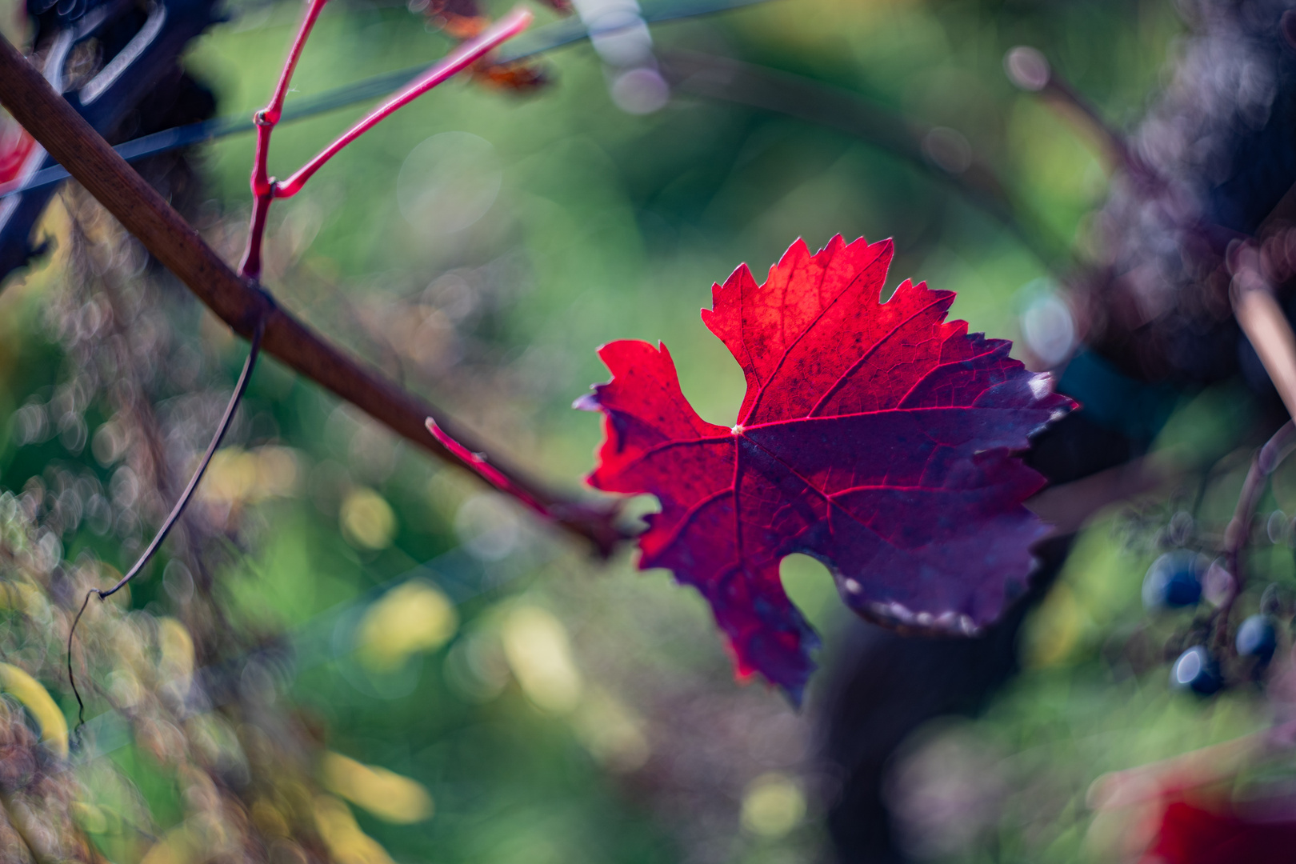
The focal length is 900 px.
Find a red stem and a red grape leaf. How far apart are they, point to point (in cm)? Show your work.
Red stem: pixel (411, 95), depth: about 17.5 cm
Red grape leaf: pixel (835, 458), depth: about 18.4 cm
Gap in the image plane: about 11.1 cm
Depth gap = 18.4 - 17.5 = 0.9 cm
Straight-line distance = sqrt(gap in the image plane^2 + depth gap^2) = sqrt(11.1^2 + 0.9^2) = 11.1 cm
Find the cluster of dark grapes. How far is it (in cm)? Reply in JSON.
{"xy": [1202, 650], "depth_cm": 27.4}
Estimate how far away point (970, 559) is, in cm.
18.1
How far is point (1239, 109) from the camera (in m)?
0.362
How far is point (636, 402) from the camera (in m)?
0.182
